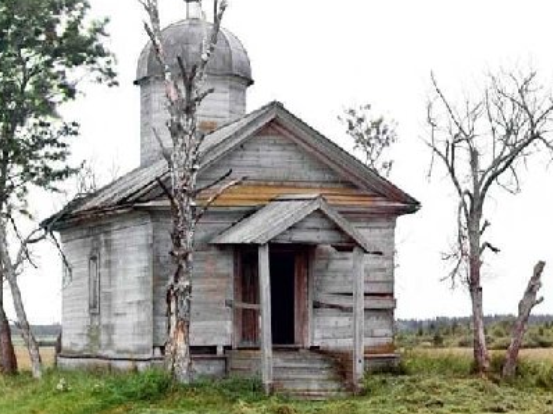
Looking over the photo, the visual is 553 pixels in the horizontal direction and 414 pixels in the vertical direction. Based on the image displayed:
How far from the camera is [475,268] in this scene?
107 ft

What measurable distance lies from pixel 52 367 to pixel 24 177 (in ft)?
18.5

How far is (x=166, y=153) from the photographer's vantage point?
26.7 meters

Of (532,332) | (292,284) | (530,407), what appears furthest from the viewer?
(532,332)

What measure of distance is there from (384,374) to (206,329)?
4541mm

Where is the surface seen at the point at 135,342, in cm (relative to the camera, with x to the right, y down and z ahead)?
(-326, 313, 2964)

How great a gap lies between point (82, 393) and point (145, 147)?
12592 mm

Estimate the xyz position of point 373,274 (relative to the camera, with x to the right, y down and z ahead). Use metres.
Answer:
(2.30, 1.61, 30.71)

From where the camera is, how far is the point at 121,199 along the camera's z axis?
3065 centimetres

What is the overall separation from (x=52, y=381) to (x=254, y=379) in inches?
258

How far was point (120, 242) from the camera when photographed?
101ft

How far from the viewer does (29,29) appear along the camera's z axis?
115ft

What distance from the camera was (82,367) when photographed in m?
33.4

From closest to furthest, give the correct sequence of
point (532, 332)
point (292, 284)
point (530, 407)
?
point (530, 407) → point (292, 284) → point (532, 332)

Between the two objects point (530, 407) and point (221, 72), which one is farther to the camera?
point (221, 72)

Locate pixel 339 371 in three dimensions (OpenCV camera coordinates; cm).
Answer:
(137, 356, 2788)

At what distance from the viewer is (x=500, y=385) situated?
28964mm

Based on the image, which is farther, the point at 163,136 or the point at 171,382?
the point at 163,136

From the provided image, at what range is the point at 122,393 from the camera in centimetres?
2521

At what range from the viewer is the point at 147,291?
28906 mm

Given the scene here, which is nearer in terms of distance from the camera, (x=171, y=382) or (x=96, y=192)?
(x=171, y=382)

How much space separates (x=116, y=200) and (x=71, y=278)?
5.08 metres

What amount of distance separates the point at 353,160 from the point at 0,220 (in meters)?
10.7
